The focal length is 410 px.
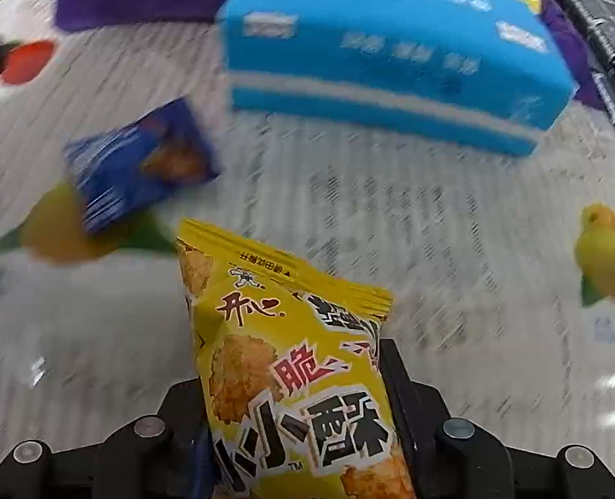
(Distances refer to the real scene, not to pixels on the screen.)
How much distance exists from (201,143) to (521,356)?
0.490 feet

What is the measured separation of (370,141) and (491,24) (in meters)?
0.08

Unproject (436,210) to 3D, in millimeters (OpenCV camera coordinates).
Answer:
(55, -16, 168)

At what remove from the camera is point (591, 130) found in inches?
8.57

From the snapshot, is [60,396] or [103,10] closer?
[60,396]

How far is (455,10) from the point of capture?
15.1 centimetres

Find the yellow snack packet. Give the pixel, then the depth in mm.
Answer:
[297, 392], 73 mm

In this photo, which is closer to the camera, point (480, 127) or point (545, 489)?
point (545, 489)

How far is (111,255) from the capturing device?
13.9 cm

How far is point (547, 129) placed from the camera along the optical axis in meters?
0.17

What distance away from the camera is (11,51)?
0.676 ft

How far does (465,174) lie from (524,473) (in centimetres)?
14.2

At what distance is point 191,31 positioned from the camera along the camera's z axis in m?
0.22

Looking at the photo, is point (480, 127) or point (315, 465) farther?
point (480, 127)

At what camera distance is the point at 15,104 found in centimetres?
18.1

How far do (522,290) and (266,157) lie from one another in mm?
121

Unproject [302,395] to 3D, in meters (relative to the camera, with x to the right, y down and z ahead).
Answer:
(-0.001, 0.027, 0.073)

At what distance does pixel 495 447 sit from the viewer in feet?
0.23
